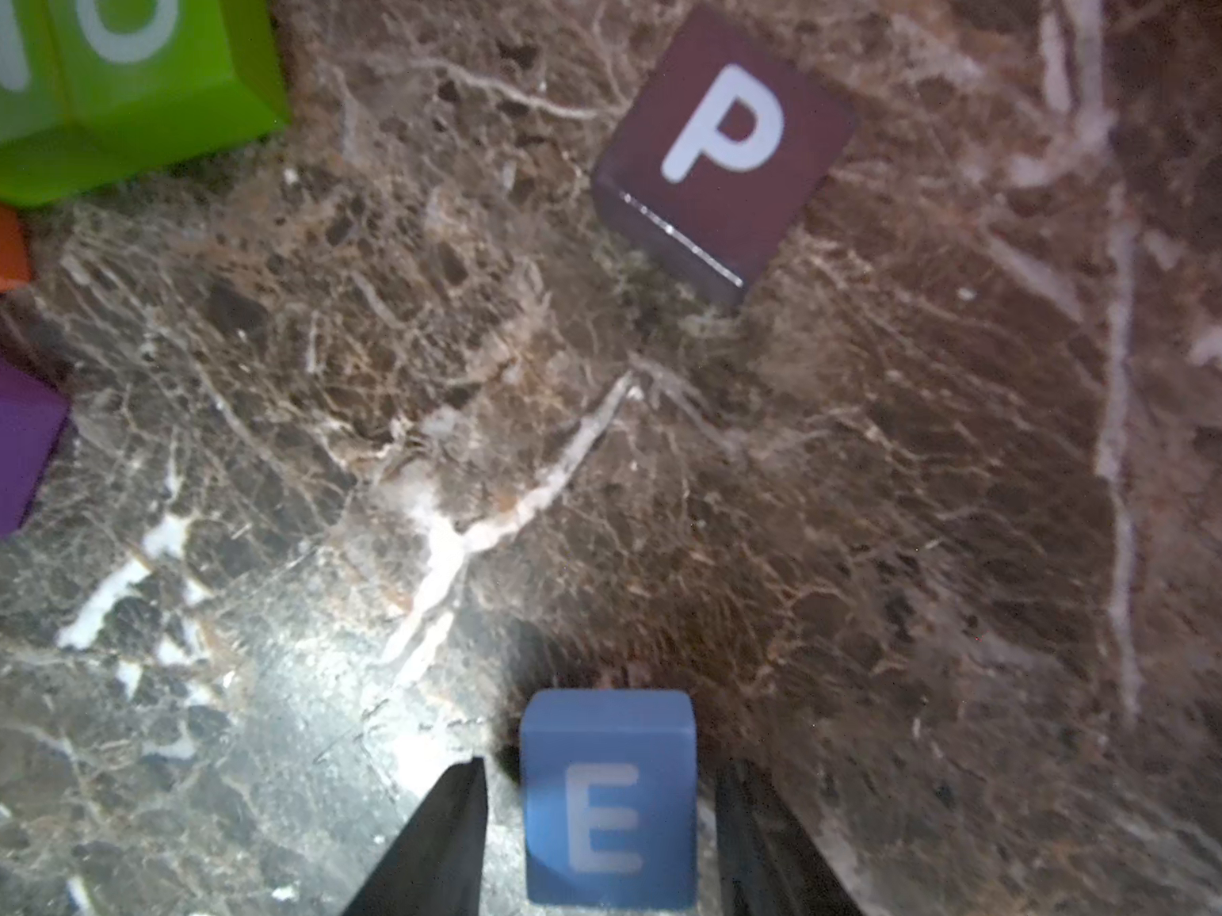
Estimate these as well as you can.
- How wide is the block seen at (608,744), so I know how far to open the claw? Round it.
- 3 centimeters
